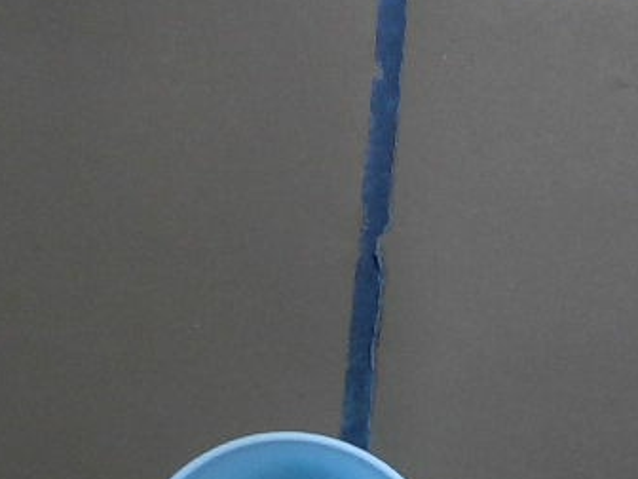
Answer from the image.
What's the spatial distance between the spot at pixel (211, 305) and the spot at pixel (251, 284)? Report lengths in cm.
1.5 cm
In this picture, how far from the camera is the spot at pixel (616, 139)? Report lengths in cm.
29.7 cm
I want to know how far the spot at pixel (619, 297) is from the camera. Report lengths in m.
0.287 m
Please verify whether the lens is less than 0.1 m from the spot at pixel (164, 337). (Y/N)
N
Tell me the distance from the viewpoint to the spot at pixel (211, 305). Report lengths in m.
0.286 m
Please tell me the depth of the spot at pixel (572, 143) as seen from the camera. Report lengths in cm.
29.7 cm
